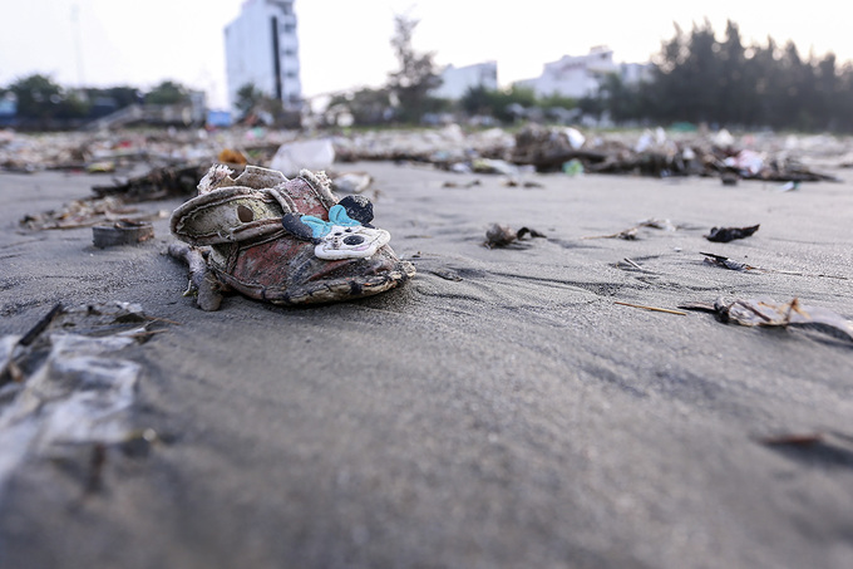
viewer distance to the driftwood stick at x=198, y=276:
0.341 m.
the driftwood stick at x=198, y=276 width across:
0.015 m.
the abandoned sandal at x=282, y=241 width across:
0.069 m.
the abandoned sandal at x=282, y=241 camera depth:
0.318 m.
